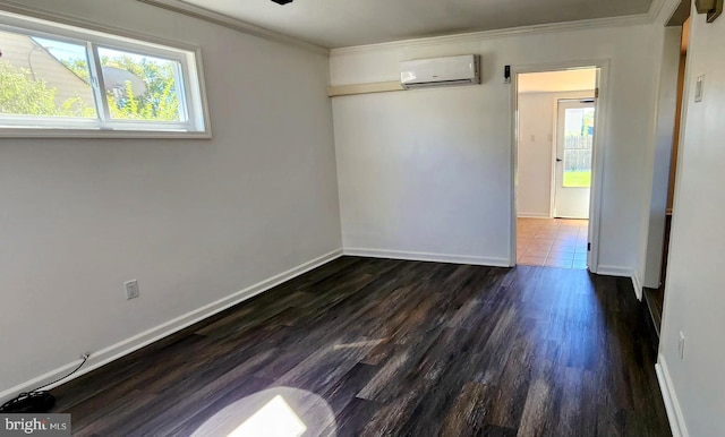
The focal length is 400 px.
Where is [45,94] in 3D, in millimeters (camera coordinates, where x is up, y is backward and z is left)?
(700, -2277, 1788)

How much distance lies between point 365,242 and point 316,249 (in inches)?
25.8

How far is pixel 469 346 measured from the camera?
258 centimetres

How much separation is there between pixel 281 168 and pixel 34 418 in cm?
254

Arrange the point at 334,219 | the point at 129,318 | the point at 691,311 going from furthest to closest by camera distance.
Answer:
the point at 334,219 → the point at 129,318 → the point at 691,311

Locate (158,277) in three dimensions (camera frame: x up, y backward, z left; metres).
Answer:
(-0.42, -2.84, 1.44)

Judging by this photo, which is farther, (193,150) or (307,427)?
(193,150)

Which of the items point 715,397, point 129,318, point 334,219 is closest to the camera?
point 715,397

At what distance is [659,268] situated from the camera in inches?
120

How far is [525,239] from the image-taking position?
5.32 meters

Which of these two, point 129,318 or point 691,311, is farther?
point 129,318

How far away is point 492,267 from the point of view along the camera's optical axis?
4172 millimetres

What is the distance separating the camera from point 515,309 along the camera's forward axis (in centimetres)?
311

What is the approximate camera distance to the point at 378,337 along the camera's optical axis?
276cm

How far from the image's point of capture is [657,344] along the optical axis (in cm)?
233

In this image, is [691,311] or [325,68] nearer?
[691,311]

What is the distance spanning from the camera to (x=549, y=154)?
21.5ft

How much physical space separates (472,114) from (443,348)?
2.43 meters

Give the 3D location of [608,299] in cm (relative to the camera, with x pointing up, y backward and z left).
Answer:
(-65, -322, -197)

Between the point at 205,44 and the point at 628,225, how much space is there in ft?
12.9

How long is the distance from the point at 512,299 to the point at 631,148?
1729 millimetres

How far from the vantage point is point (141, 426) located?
1957 mm

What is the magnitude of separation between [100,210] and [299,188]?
1.94 meters
